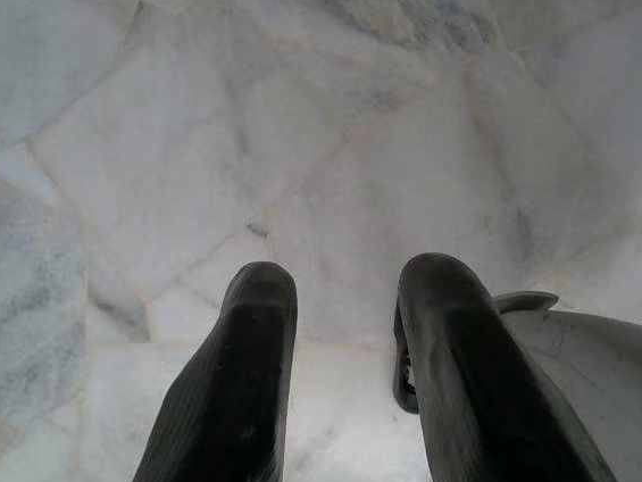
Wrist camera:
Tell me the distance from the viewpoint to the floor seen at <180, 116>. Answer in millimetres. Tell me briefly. 670 millimeters from the camera.
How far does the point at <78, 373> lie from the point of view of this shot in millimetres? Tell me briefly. About 669 millimeters from the camera.
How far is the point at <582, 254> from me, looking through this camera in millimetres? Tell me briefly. Around 619 millimeters.
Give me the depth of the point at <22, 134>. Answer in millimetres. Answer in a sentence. That's 692 millimeters.
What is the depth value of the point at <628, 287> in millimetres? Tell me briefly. About 613 millimeters.
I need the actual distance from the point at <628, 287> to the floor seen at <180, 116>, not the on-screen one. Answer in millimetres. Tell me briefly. 663 millimeters
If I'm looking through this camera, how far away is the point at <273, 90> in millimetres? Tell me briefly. About 658 millimeters.
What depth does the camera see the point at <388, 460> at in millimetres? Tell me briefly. Somewhere near 624 millimeters.
